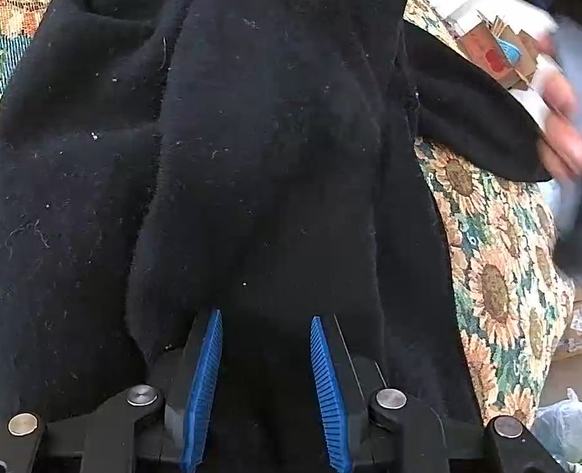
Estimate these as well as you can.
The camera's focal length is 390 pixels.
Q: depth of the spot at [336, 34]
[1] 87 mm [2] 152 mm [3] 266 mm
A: 2
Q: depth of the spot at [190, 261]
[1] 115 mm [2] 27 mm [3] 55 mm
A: 1
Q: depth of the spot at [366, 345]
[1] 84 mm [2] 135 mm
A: 2
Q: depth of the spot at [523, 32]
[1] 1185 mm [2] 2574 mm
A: 2
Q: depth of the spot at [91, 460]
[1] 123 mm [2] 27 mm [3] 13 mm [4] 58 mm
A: 4
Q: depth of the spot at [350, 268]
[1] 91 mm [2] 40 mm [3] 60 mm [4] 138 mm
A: 4
